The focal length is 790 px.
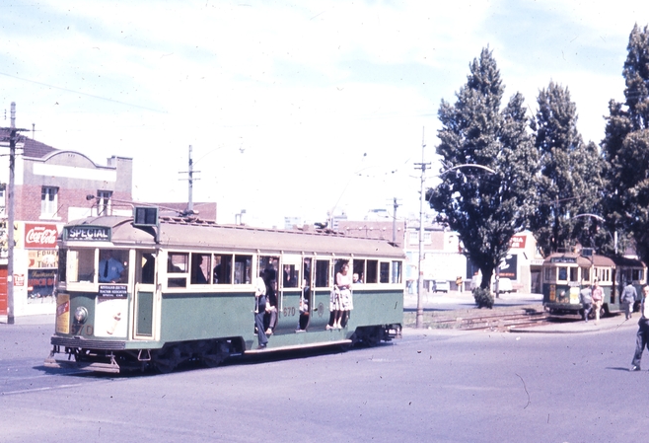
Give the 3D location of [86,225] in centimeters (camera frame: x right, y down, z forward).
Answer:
(-468, 8, 1557)

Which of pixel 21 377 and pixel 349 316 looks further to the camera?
pixel 349 316

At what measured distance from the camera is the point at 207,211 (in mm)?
62612

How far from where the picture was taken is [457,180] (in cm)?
4185

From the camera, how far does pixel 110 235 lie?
50.4ft

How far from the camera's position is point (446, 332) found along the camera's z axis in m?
29.8

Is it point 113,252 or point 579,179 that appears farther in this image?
point 579,179

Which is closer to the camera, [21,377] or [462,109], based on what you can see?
[21,377]

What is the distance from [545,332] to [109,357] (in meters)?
20.5

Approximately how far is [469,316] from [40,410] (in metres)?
28.4

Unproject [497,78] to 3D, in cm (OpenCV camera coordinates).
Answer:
(933, -771, 4276)

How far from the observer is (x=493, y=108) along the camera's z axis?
139 feet

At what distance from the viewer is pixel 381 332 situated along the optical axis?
23.3 m

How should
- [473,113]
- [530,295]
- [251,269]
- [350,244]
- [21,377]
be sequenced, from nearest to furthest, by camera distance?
[21,377] → [251,269] → [350,244] → [473,113] → [530,295]

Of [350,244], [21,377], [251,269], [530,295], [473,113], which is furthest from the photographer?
[530,295]

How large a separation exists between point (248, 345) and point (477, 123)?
2677cm

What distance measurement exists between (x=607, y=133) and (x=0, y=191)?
107ft

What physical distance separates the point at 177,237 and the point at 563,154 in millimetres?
33905

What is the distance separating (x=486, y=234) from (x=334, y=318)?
2269 cm

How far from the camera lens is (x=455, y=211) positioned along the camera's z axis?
1676 inches

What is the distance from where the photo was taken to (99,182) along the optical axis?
4090 centimetres

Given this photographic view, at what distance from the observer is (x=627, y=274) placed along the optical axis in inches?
1727

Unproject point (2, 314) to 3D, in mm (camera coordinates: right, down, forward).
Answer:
(-14908, 4293, 36680)
